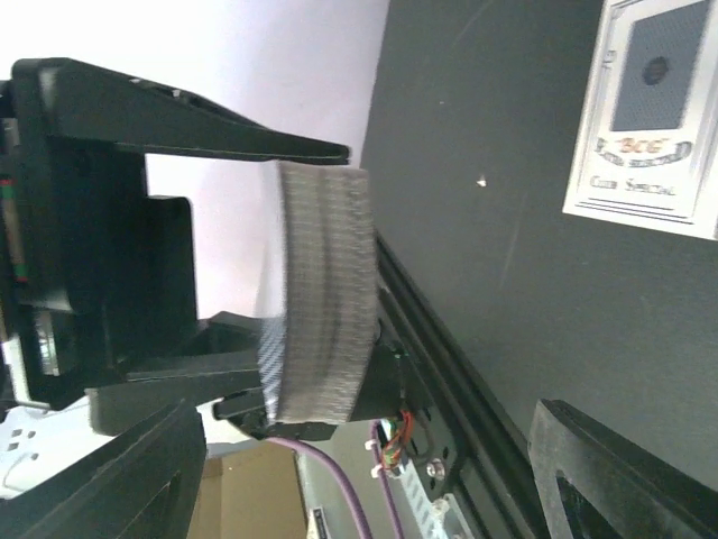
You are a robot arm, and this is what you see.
Say the depth of the spot at (467,239).
(1) 308 mm (2) 467 mm (3) 203 mm (4) 708 mm
Answer: (1) 308 mm
Report the point-to-point distance between the spot at (123,390) and the spot at (438,522).
(1) 171 mm (2) 101 mm (3) 289 mm
Answer: (3) 289 mm
Distance between the spot at (425,172) and the spot at (618,42) please
(1) 201 mm (2) 112 mm
Answer: (1) 201 mm
Need depth of the spot at (413,374) from the camera.
(1) 591 mm (2) 353 mm
Answer: (2) 353 mm
quick q: the spot at (663,426) under 100 mm from the cam?
(1) Yes (2) No
Answer: (2) No
Judging from the image, how far is the spot at (413,374) from the spot at (467,239)?
(1) 118 mm (2) 56 mm
Answer: (1) 118 mm
